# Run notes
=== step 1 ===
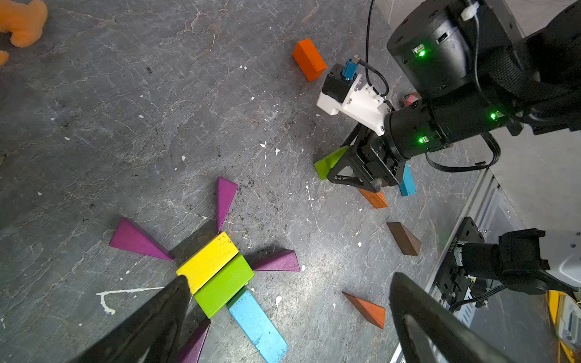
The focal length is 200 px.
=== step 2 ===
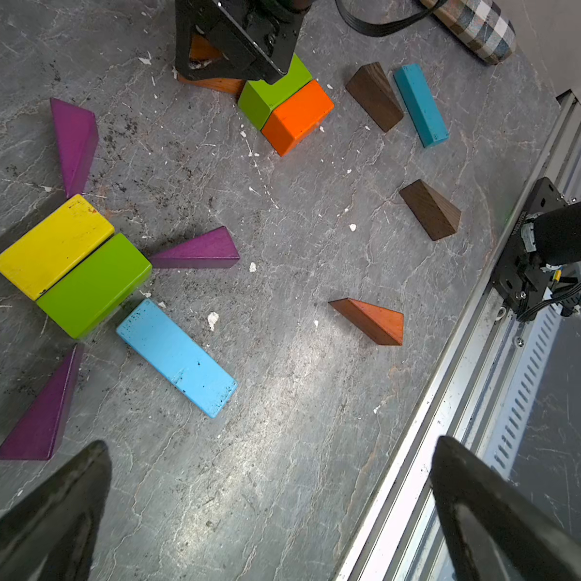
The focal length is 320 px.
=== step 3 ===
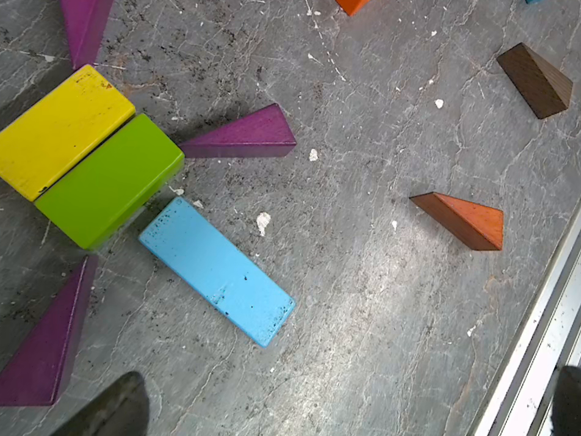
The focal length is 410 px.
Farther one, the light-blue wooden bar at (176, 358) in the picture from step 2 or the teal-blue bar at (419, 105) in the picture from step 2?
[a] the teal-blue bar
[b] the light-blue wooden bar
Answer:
[a] the teal-blue bar
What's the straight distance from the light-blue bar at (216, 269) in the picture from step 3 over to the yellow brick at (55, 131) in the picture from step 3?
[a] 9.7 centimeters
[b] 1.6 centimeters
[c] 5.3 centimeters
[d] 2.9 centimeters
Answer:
[a] 9.7 centimeters
